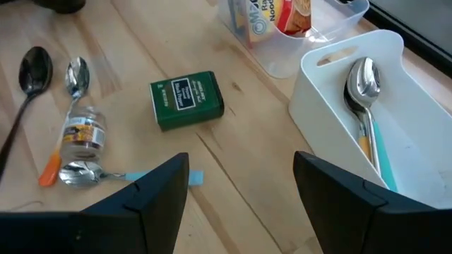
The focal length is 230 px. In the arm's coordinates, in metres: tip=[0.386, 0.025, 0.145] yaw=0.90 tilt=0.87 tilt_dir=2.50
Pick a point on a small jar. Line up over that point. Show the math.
Small jar: pixel (83, 132)
Going straight down, the gripper lands at: (241, 214)
Offset right in the picture ≈ -0.164 m
Offset up in the picture ≈ 0.074 m
Picture right, in the arm's axes = (cos(yaw), sin(yaw)) = (cos(0.90), sin(0.90)) = (0.622, 0.783)
Picture up, in the arm's axes = (-sin(yaw), cos(yaw)) = (-0.783, 0.622)
Move = offset right * picture right + offset up * picture up = -0.164 * (0.622, 0.783) + 0.074 * (-0.783, 0.622) = (-0.160, -0.082) m
New position = tip + move = (0.386, 0.025) + (-0.160, -0.082) = (0.226, -0.057) m
Length of the move = sqrt((-0.160)^2 + (-0.082)^2) = 0.180 m
Lined up before moving (within 0.02 m)? 0.180 >= 0.02, so no
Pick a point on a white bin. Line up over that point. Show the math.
White bin: pixel (395, 162)
Going straight down, the gripper lands at: (241, 214)
Offset right in the picture ≈ 0.185 m
Offset up in the picture ≈ 0.057 m
Picture right, in the arm's axes = (cos(yaw), sin(yaw)) = (cos(0.90), sin(0.90)) = (0.622, 0.783)
Picture up, in the arm's axes = (-sin(yaw), cos(yaw)) = (-0.783, 0.622)
Move = offset right * picture right + offset up * picture up = 0.185 * (0.622, 0.783) + 0.057 * (-0.783, 0.622) = (0.070, 0.180) m
New position = tip + move = (0.386, 0.025) + (0.070, 0.180) = (0.456, 0.205) m
Length of the move = sqrt(0.070^2 + 0.180^2) = 0.193 m
Lined up before moving (within 0.02 m)? 0.193 >= 0.02, so no
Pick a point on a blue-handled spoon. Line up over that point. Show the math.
Blue-handled spoon: pixel (92, 173)
Going straight down, the gripper lands at: (241, 214)
Offset right in the picture ≈ -0.159 m
Offset up in the picture ≈ 0.038 m
Picture right, in the arm's axes = (cos(yaw), sin(yaw)) = (cos(0.90), sin(0.90)) = (0.622, 0.783)
Picture up, in the arm's axes = (-sin(yaw), cos(yaw)) = (-0.783, 0.622)
Move = offset right * picture right + offset up * picture up = -0.159 * (0.622, 0.783) + 0.038 * (-0.783, 0.622) = (-0.129, -0.101) m
New position = tip + move = (0.386, 0.025) + (-0.129, -0.101) = (0.257, -0.076) m
Length of the move = sqrt((-0.129)^2 + (-0.101)^2) = 0.164 m
Lined up before moving (within 0.02 m)? 0.164 >= 0.02, so no
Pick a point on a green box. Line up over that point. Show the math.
Green box: pixel (186, 100)
Going straight down, the gripper lands at: (241, 214)
Offset right in the picture ≈ -0.061 m
Offset up in the picture ≈ 0.122 m
Picture right, in the arm's axes = (cos(yaw), sin(yaw)) = (cos(0.90), sin(0.90)) = (0.622, 0.783)
Picture up, in the arm's axes = (-sin(yaw), cos(yaw)) = (-0.783, 0.622)
Move = offset right * picture right + offset up * picture up = -0.061 * (0.622, 0.783) + 0.122 * (-0.783, 0.622) = (-0.133, 0.028) m
New position = tip + move = (0.386, 0.025) + (-0.133, 0.028) = (0.253, 0.053) m
Length of the move = sqrt((-0.133)^2 + 0.028^2) = 0.136 m
Lined up before moving (within 0.02 m)? 0.136 >= 0.02, so no
